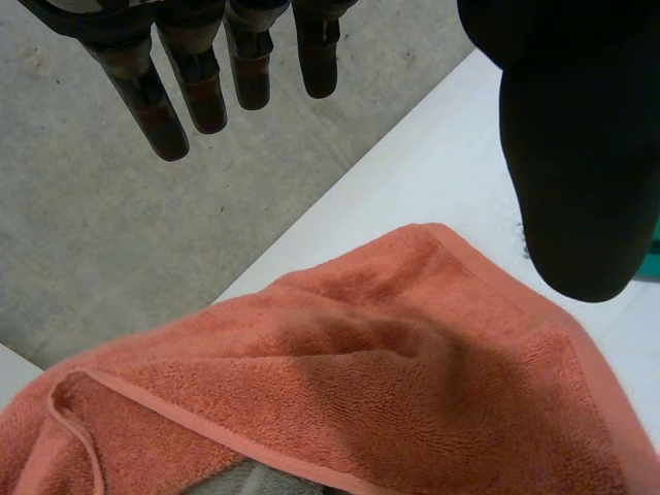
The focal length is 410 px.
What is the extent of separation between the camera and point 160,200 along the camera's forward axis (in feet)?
2.032

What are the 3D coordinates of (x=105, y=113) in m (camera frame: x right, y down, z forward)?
(-0.321, -0.195, 0.572)

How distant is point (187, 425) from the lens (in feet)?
0.681

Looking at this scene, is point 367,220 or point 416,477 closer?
point 416,477

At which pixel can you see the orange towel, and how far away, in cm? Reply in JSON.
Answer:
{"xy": [340, 391], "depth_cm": 19.8}

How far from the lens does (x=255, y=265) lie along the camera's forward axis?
66.6 cm

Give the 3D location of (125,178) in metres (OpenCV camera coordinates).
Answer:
(-0.305, -0.107, 0.597)

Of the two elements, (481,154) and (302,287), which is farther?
(481,154)

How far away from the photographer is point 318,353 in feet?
0.751

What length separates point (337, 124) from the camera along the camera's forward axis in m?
0.693

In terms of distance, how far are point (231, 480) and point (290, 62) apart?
0.609 m

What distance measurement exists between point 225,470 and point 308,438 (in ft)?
0.166

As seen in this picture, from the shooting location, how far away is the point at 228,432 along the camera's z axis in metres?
0.202

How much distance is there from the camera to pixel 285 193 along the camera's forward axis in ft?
2.246

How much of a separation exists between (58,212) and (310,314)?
49.4 cm

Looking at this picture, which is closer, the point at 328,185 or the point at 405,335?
the point at 405,335

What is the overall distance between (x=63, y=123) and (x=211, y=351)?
491mm

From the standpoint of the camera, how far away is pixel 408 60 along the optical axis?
0.714 meters
